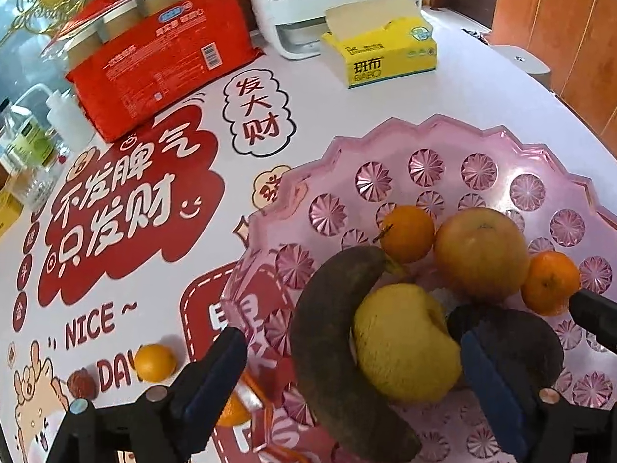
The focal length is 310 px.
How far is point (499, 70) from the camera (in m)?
0.36
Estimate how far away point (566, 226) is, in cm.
19.0
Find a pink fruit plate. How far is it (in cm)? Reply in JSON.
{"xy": [444, 165], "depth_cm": 22.1}
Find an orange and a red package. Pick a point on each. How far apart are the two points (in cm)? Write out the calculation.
Orange: at (407, 228), depth ≈ 19.1 cm
Red package: at (190, 44), depth ≈ 32.3 cm
Gap in the image plane ≈ 39.0 cm
Depth gap = 32.3 − 19.1 = 13.2 cm
Distance = √(gap in the image plane² + depth gap²) = √(39.0² + 13.2²) = 41.2 cm
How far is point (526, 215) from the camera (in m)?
0.21
